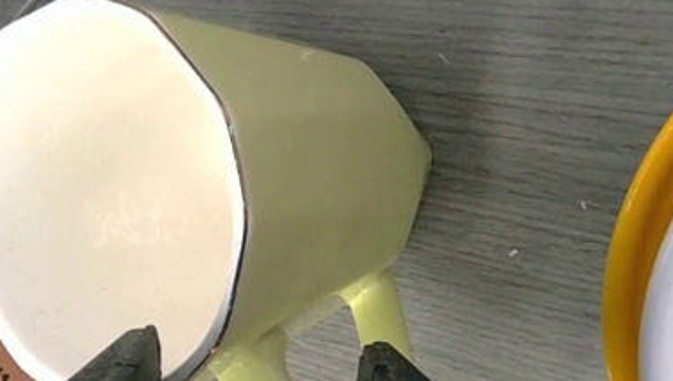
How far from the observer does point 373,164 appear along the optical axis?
0.616ft

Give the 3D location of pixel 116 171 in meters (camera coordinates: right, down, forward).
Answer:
(-0.054, -0.005, 0.188)

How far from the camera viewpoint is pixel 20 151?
0.175 m

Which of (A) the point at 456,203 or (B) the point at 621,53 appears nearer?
(B) the point at 621,53

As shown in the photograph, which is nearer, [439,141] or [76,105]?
[76,105]

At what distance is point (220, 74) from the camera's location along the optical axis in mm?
141

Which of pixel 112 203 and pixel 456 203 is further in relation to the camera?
pixel 456 203

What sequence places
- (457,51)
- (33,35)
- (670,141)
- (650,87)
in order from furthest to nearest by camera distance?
(457,51) > (650,87) > (33,35) > (670,141)

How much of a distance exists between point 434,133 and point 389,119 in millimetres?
36

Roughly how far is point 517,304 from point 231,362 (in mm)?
104

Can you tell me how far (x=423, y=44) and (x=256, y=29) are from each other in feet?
0.197

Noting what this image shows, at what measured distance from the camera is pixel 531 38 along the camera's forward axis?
22.0 centimetres

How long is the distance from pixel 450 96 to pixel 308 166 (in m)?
0.088

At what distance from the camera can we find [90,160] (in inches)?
7.27

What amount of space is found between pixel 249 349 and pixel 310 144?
4.3 centimetres

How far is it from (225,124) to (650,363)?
80 mm

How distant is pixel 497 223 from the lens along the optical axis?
22.8 centimetres

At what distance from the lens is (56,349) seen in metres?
0.166

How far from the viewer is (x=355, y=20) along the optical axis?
9.67 inches

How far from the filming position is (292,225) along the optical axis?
0.149 metres

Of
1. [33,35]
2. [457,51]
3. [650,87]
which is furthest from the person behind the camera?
[457,51]

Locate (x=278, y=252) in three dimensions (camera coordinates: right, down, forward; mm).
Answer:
(-11, 12, 145)

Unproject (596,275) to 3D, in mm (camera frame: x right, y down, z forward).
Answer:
(70, 24, 215)
